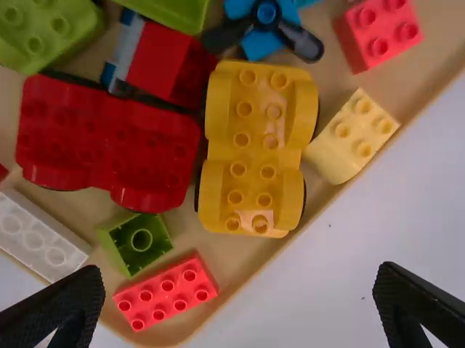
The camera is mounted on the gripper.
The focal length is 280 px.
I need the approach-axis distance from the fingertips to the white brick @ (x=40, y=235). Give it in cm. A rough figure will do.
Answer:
~7 centimetres
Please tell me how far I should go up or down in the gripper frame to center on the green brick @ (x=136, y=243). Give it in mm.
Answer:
down: 39 millimetres
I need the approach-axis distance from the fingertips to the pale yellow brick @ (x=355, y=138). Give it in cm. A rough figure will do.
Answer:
~8 centimetres
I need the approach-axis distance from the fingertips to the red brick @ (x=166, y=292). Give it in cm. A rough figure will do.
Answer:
~6 centimetres
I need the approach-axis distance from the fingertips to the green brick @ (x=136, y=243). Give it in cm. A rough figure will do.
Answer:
~7 centimetres
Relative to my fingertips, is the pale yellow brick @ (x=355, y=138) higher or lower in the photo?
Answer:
higher
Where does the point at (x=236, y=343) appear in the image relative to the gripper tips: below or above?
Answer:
below
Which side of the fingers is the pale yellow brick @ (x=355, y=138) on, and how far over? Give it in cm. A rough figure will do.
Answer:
right: 6 centimetres
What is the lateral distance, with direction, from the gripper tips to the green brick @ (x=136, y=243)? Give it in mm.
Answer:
left: 62 millimetres
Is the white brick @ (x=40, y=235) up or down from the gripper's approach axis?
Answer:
down
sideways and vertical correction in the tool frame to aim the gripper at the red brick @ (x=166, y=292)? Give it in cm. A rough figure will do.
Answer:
left: 5 centimetres / down: 8 centimetres
